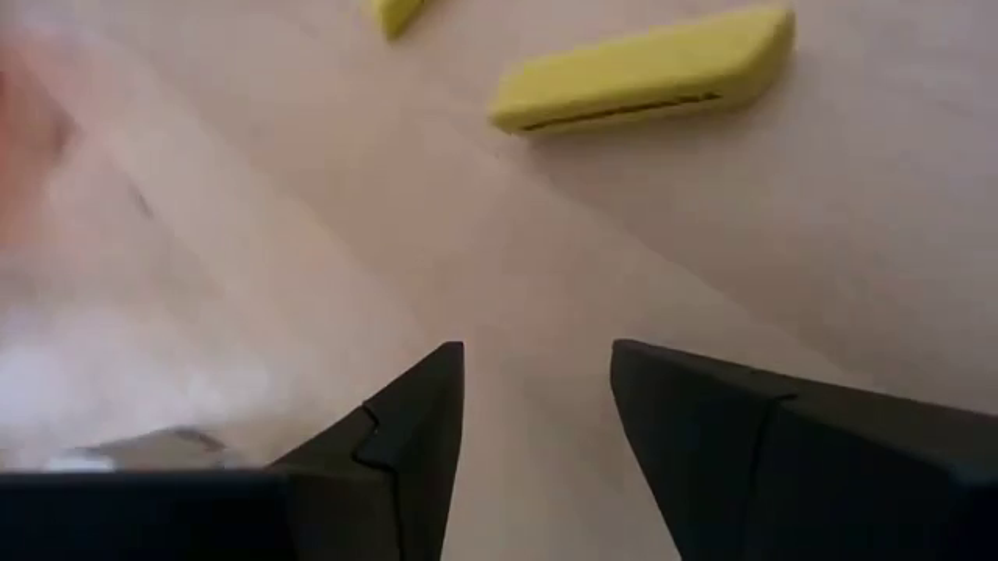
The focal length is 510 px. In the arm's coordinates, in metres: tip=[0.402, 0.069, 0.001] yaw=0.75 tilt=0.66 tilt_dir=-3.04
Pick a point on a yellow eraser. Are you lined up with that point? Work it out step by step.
Yellow eraser: pixel (697, 67)
Spot straight below the gripper: (567, 357)
Error right in the image ~ 0.031 m
Error up in the image ~ 0.056 m
Image right, in the arm's axes = (cos(yaw), sin(yaw)) = (cos(0.75), sin(0.75)) = (0.732, 0.682)
Image up, in the arm's axes = (-sin(yaw), cos(yaw)) = (-0.682, 0.732)
Move = error right * image right + error up * image up = 0.031 * (0.732, 0.682) + 0.056 * (-0.682, 0.732) = (-0.016, 0.062) m
New position = tip + move = (0.402, 0.069) + (-0.016, 0.062) = (0.386, 0.131) m
Distance to move = sqrt((-0.016)**2 + 0.062**2) = 0.064 m
Lined up (within 0.02 m)? 0.064 >= 0.02, so no
